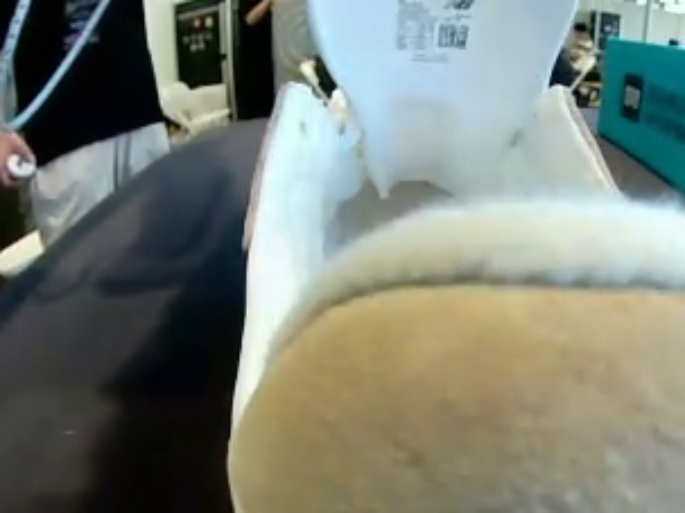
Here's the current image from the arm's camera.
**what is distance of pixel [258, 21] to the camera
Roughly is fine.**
3064 mm

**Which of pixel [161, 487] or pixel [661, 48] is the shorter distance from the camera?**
Pixel [161, 487]

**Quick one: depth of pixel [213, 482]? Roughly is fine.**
156 mm

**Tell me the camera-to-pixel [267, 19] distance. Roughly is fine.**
3016 mm

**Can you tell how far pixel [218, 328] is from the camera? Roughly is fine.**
246 mm

